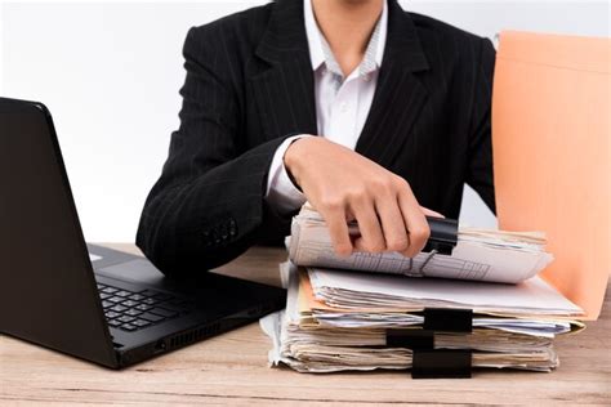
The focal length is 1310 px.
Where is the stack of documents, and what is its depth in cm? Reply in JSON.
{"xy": [402, 304], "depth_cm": 117.8}
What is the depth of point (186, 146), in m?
1.728
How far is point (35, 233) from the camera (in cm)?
114.1
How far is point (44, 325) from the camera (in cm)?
119.9
